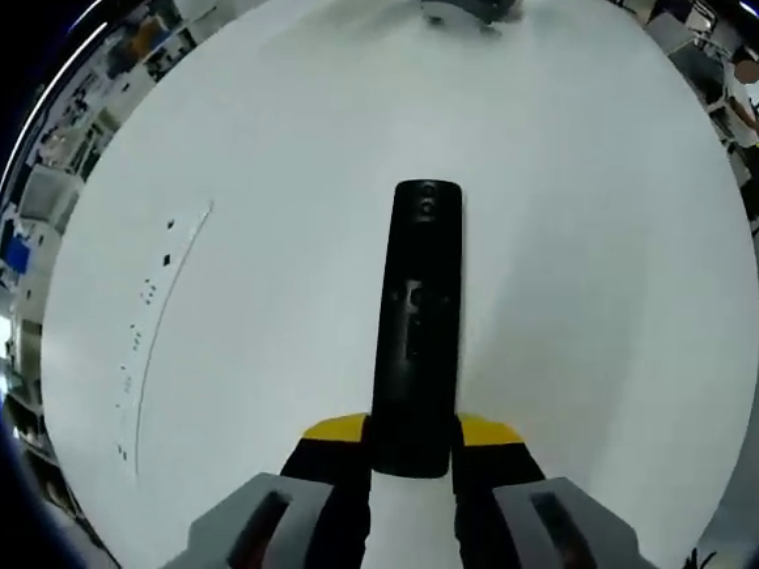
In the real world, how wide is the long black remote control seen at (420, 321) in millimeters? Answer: 37
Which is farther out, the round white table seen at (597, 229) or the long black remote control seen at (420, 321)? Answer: round white table
